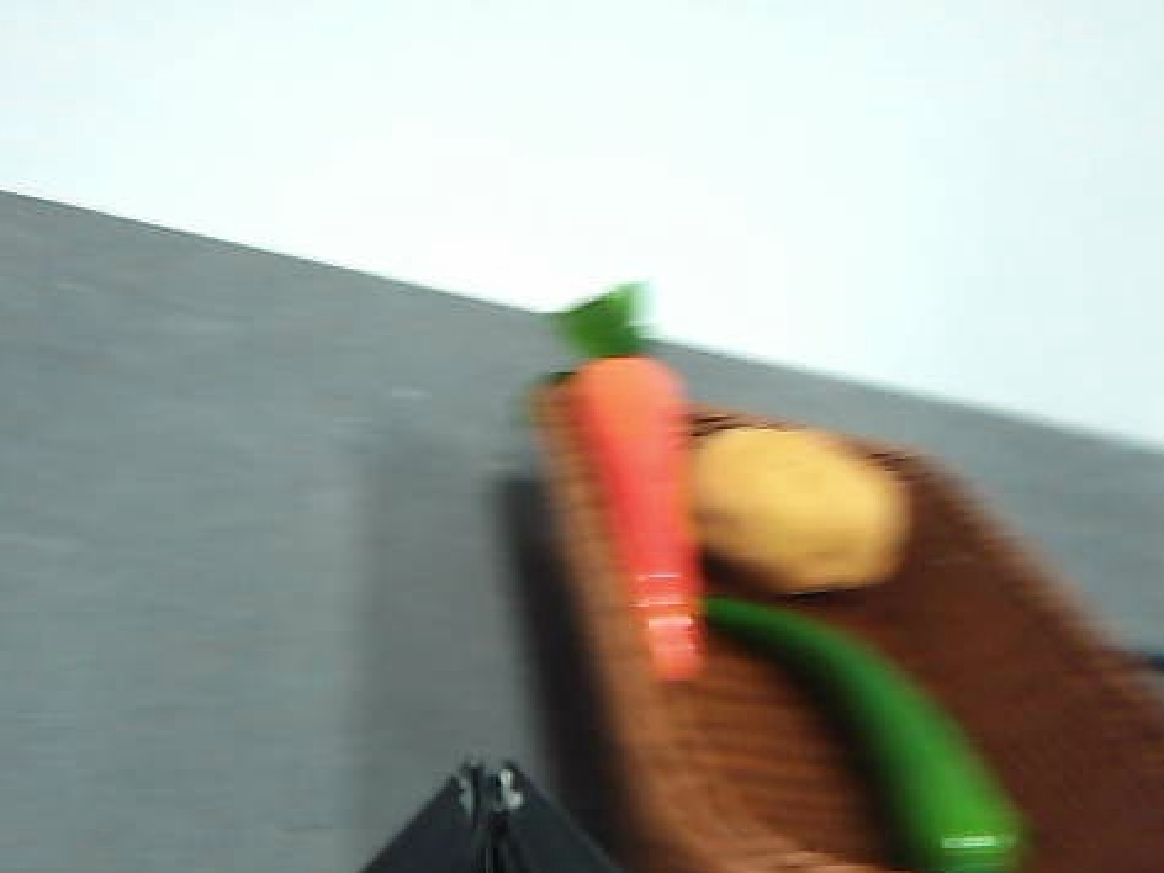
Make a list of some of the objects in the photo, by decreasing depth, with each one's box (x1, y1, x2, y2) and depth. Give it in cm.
yellow potato: [693, 429, 910, 594]; 42.8 cm
orange carrot: [565, 355, 705, 681]; 42.6 cm

